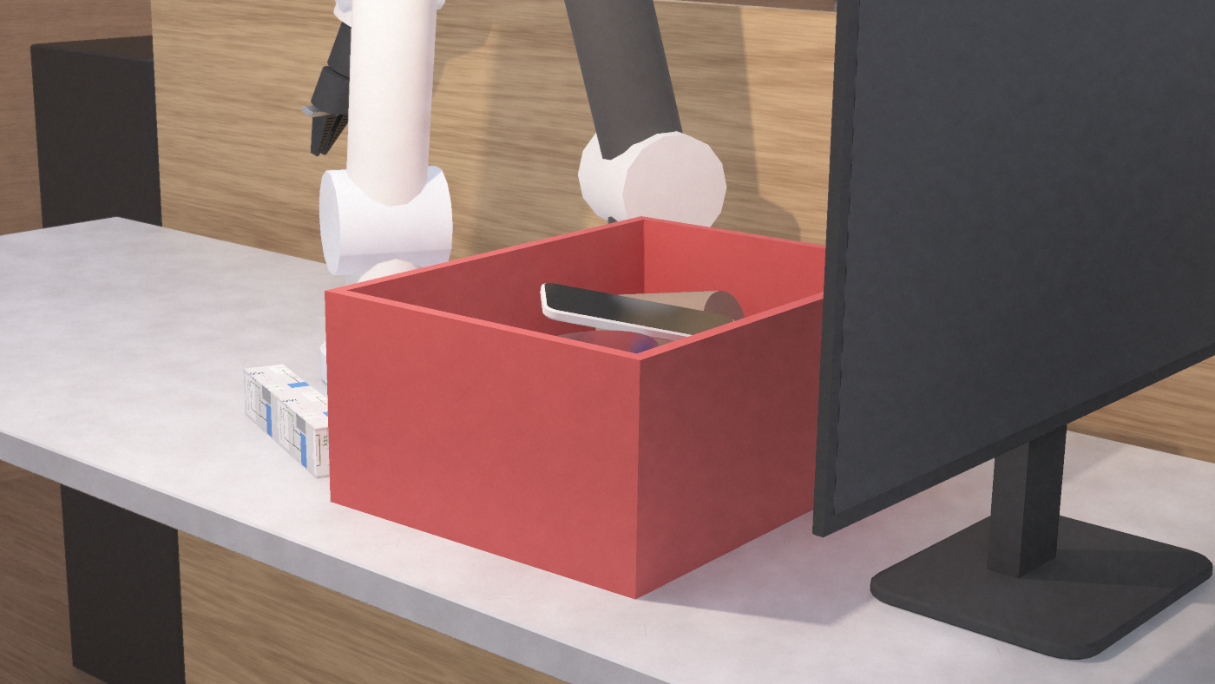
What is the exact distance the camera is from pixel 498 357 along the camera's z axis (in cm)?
125.6

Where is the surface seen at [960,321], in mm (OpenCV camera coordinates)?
(216, -12, 1092)

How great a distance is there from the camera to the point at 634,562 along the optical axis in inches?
47.84

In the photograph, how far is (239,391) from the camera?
168.4 centimetres

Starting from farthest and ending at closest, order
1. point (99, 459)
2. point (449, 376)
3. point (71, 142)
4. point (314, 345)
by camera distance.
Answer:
point (71, 142), point (314, 345), point (99, 459), point (449, 376)

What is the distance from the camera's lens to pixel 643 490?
1207 millimetres

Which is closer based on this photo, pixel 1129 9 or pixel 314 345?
pixel 1129 9

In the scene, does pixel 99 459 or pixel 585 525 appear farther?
pixel 99 459

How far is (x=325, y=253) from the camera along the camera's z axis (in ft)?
5.619

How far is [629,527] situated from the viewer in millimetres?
1212

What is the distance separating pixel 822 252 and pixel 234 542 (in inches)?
21.61

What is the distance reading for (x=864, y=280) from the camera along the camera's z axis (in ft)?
3.282

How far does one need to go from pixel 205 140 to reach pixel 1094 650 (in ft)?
5.437

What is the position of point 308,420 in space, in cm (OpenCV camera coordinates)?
(-24.4, 6.4, 145.8)

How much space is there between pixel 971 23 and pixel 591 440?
38.1 centimetres

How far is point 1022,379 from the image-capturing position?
1169 mm

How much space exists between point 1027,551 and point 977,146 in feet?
1.063
